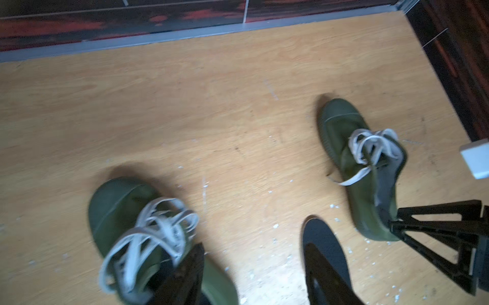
How far is the green shoe near (369, 157) from the end effector fingertips? Use inches.
=> 9.8
